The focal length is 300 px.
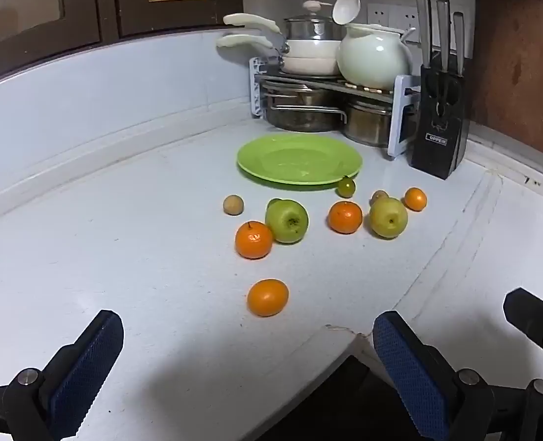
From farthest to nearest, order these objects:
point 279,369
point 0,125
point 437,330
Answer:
point 0,125 > point 437,330 > point 279,369

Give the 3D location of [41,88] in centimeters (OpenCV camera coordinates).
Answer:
(-42.6, -25.5, 40.9)

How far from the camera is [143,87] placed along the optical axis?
56.6cm

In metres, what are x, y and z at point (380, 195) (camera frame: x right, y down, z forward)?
(0.153, -0.035, 0.408)

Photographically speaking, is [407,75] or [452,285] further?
[407,75]

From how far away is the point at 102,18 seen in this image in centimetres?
47.5

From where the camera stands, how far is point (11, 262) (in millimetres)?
318

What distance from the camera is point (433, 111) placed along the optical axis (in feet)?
1.541

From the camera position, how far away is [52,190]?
19.19 inches

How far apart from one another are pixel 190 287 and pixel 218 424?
0.149 metres

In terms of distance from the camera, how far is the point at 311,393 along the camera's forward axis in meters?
0.240

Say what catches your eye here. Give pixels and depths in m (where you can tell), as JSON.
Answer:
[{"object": "brown cutting board", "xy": [528, 59]}, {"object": "black knife block", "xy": [439, 129], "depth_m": 0.481}, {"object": "green plate", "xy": [299, 161], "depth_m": 0.543}, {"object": "small dark green fruit", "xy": [346, 187], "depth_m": 0.435}]

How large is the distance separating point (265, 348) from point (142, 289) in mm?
146

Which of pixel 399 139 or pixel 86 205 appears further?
pixel 399 139

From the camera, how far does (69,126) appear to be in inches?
19.13

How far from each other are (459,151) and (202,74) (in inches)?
23.43

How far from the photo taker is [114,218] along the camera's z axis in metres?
0.405

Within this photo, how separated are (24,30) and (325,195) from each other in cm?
67.8
